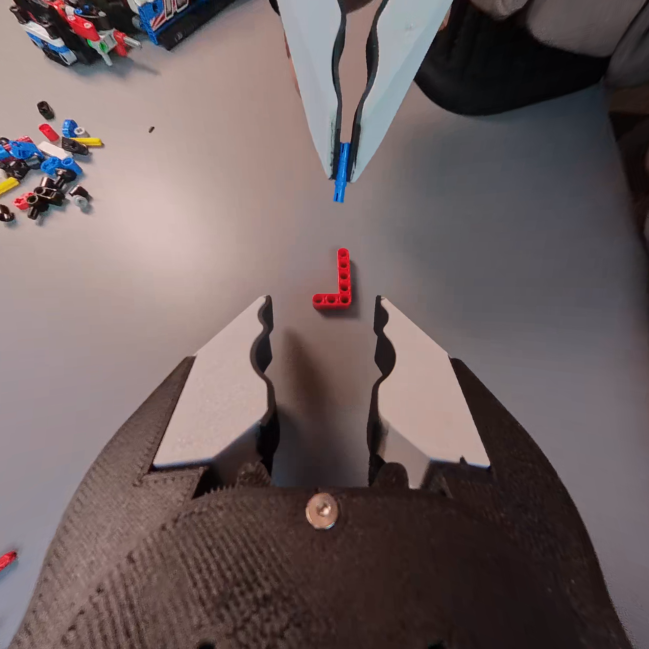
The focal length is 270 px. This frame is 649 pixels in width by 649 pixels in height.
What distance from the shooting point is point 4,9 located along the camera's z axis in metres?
0.25

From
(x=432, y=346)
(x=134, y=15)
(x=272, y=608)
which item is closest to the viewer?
(x=272, y=608)

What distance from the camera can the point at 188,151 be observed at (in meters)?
0.21

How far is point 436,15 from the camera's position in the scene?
95 millimetres

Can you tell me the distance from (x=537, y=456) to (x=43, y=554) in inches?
8.04

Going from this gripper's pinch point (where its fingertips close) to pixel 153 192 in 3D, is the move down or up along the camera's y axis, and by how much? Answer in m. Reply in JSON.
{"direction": "up", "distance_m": 0.079}

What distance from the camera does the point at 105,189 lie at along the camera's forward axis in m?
0.19

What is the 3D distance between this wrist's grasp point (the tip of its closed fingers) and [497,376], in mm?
111

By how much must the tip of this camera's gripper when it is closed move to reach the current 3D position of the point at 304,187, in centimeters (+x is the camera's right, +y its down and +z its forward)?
(-1.5, -8.6, 4.7)

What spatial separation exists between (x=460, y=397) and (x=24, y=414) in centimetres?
21.0

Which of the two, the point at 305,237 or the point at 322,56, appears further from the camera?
the point at 305,237

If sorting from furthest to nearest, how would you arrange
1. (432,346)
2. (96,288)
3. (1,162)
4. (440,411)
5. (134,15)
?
(134,15) → (1,162) → (96,288) → (432,346) → (440,411)

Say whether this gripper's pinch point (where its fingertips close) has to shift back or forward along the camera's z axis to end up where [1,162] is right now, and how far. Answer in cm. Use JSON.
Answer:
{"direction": "forward", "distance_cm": 3.7}

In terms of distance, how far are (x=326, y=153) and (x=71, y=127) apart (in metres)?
0.22

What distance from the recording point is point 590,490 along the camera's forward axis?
14.2 cm

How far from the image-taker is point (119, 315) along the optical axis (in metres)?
0.16

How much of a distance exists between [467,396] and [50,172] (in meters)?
0.29

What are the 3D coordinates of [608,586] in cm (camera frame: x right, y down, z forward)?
(13.4, 12.4, 12.9)

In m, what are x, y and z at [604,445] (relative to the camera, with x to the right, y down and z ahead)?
(0.153, 0.066, 0.149)

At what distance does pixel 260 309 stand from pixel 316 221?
3.94 inches

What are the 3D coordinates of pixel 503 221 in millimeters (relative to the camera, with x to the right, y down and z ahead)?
(129, -74, 196)

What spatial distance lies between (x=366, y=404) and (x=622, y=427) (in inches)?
5.65

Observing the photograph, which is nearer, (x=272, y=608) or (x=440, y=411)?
(x=272, y=608)

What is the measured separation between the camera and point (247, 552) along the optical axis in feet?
0.15

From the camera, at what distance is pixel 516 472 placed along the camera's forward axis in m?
0.06

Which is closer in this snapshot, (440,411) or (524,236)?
(440,411)

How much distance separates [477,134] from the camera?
0.730 feet
